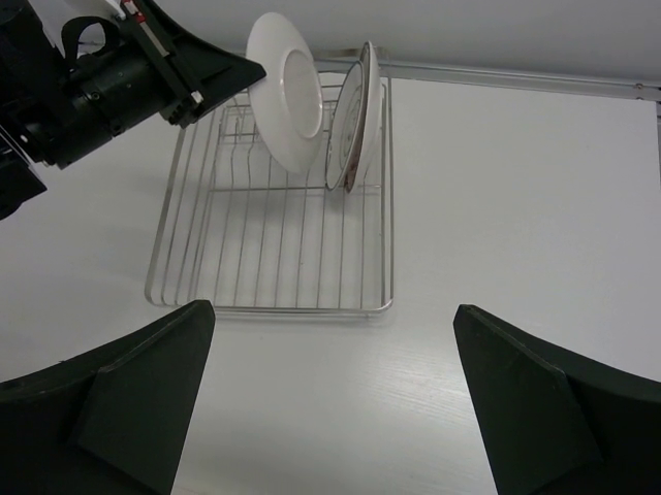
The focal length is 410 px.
Does the spot at pixel (246, 144) sit beyond the 2 m mark from the camera? (yes/no)
Answer: no
Does the spot at pixel (283, 88) sit beyond the 0.8 m mark from the camera? (yes/no)
Answer: no
Does the spot at pixel (451, 453) sit beyond the 0.3 m mark from the camera? (yes/no)
Answer: yes
Does the spot at pixel (355, 224) sit beyond the 0.3 m mark from the camera? (yes/no)
Answer: yes
Does the spot at pixel (160, 469) sit beyond the 0.2 m mark from the camera? (yes/no)
Answer: no
Does the spot at pixel (409, 276) sit beyond the 0.3 m mark from the camera? (yes/no)
Answer: yes
Where along the depth axis is the spot at pixel (568, 67), counting from the camera? Report lengths in metres. Tell me briefly.
Answer: Its depth is about 0.699 m.
